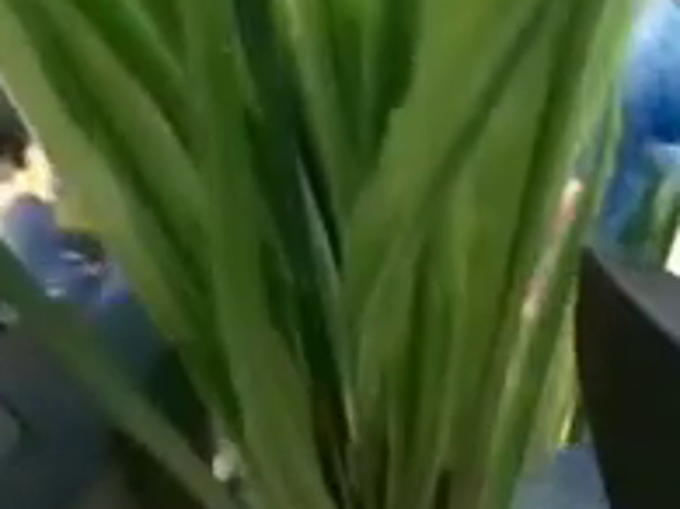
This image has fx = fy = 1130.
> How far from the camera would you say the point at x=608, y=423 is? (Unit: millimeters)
The point at x=608, y=423 sits about 100 mm away.
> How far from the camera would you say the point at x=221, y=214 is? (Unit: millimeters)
The point at x=221, y=214 sits about 91 mm away.
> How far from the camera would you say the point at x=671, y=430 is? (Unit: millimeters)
The point at x=671, y=430 sits about 88 mm away.
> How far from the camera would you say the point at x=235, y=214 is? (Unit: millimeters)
The point at x=235, y=214 sits about 91 mm away.
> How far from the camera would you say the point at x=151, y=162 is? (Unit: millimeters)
The point at x=151, y=162 sits about 93 mm away.
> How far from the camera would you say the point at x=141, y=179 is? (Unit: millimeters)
The point at x=141, y=179 sits about 94 mm away.
